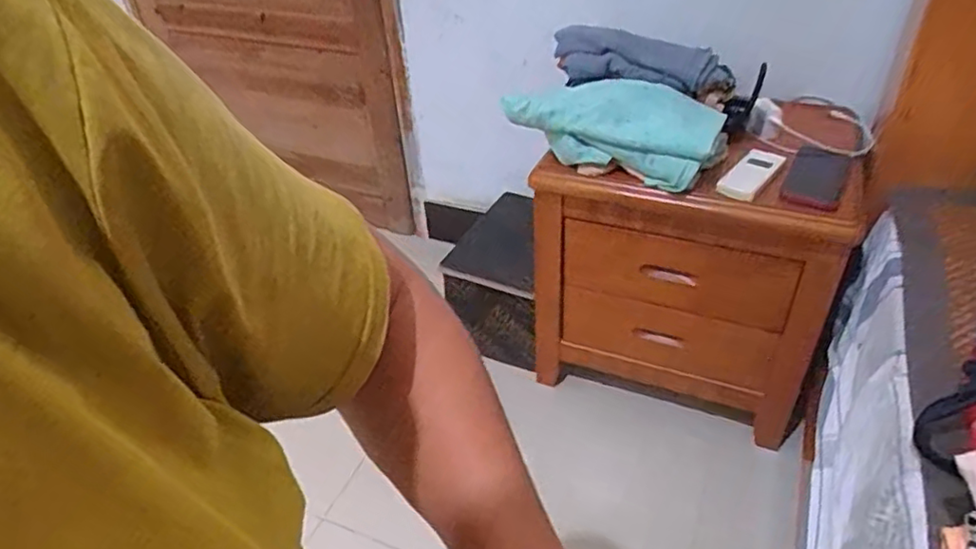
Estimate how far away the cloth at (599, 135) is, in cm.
99.8
